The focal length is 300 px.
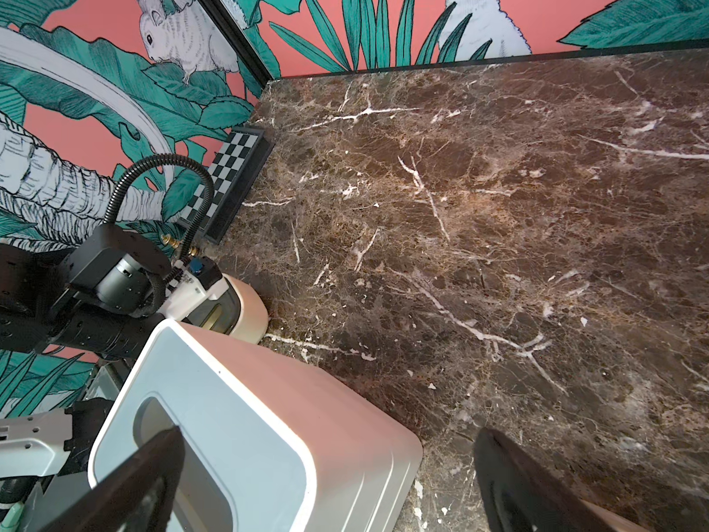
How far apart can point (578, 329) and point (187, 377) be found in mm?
362

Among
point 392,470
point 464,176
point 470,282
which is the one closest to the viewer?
point 392,470

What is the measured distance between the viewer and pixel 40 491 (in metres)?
0.56

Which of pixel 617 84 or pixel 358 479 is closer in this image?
pixel 358 479

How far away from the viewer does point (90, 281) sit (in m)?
0.24

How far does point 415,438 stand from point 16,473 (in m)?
0.48

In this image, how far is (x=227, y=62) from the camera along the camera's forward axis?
0.71 metres

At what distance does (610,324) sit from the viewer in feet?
1.04

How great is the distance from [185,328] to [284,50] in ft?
2.28

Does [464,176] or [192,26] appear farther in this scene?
[192,26]

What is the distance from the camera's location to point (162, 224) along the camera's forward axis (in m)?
0.68

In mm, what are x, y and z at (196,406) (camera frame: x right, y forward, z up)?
(-101, 177, -83)

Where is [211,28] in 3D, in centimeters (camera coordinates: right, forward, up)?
(-33.0, 66.4, 50.7)

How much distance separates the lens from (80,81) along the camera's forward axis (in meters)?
0.50

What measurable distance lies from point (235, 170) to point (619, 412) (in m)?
0.67

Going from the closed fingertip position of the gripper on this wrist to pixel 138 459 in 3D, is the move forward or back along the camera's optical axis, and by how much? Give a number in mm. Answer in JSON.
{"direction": "back", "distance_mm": 23}

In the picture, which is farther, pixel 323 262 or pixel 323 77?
pixel 323 77

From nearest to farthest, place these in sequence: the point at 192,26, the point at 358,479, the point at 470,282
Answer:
the point at 358,479
the point at 470,282
the point at 192,26

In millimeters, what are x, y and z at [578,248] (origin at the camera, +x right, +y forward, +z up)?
(240, 351, 17)

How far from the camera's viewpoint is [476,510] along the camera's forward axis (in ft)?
0.98

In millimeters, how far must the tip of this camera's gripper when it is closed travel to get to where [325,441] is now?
77

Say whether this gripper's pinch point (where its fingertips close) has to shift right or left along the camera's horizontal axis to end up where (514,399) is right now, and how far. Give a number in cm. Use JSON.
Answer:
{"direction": "right", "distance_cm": 17.1}

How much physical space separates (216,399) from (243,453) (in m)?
0.04

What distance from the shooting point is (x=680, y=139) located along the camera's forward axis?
353 millimetres

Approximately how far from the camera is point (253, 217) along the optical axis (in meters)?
0.59

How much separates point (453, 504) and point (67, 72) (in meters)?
0.83

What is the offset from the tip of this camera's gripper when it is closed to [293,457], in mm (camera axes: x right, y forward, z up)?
(-22, 48, -35)
